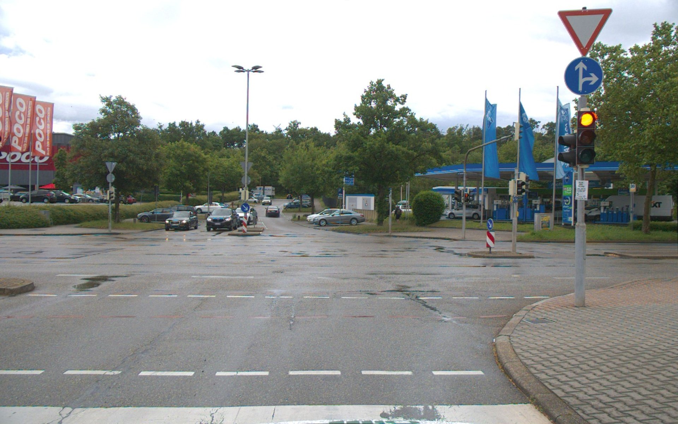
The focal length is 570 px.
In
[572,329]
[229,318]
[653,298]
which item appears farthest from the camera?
[653,298]

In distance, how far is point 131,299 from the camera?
9790 mm

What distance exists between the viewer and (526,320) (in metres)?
8.21

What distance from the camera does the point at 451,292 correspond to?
11446 millimetres

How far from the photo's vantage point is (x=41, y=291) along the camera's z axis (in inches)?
426

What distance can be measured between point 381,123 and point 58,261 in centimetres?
3126

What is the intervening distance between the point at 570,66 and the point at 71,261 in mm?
14263

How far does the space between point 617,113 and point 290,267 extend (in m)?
28.4

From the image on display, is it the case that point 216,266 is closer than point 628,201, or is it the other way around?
point 216,266

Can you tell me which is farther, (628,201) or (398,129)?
(628,201)

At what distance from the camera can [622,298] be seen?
996cm

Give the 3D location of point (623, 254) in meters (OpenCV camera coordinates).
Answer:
(11.04, 1.74, 22.59)

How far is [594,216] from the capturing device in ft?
177

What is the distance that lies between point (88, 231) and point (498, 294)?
110ft

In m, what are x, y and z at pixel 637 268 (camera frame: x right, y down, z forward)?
(8.60, 1.67, 16.75)

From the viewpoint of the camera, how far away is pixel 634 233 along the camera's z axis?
3562 centimetres

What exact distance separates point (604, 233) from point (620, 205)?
1989cm

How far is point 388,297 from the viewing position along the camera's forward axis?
1070 cm

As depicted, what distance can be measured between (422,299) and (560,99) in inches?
1428

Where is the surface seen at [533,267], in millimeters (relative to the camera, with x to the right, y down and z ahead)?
(5590, 1659, 16872)

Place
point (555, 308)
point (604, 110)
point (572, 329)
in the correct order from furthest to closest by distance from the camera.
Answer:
point (604, 110) → point (555, 308) → point (572, 329)

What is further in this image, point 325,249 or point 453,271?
point 325,249

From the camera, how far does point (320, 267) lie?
1597 centimetres
